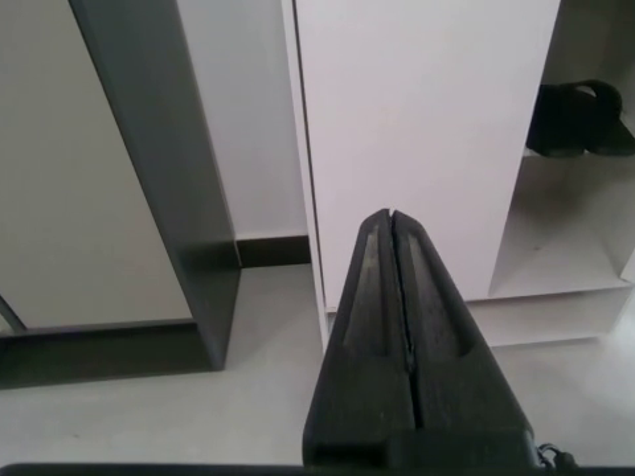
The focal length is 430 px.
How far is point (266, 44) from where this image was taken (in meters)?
0.603

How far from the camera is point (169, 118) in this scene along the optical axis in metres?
0.530

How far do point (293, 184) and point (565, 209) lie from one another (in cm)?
45.8

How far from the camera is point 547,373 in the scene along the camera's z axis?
61.1 centimetres

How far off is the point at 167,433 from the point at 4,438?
220 mm

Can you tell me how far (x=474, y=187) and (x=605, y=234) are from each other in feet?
0.995

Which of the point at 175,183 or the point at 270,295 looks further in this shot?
the point at 270,295

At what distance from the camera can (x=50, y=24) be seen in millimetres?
364

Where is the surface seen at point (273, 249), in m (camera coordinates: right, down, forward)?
(-0.081, 0.021, 0.817)

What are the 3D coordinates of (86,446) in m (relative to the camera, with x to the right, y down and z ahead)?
(-0.304, 0.276, 0.592)

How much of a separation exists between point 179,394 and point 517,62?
600mm

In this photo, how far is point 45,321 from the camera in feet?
1.894

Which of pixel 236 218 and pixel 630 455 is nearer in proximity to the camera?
pixel 630 455

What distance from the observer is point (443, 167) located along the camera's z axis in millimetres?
444

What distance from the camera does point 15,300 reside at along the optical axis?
1.812ft

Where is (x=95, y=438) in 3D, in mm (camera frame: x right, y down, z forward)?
(-296, 269, 599)

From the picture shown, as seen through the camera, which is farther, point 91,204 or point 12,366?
point 12,366

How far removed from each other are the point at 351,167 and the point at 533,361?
1.420ft

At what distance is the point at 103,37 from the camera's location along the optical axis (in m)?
0.385

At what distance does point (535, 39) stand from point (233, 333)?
585 mm

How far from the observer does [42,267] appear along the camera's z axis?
20.51 inches

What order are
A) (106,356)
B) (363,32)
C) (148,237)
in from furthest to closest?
(106,356), (148,237), (363,32)

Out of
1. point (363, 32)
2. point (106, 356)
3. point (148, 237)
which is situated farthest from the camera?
point (106, 356)
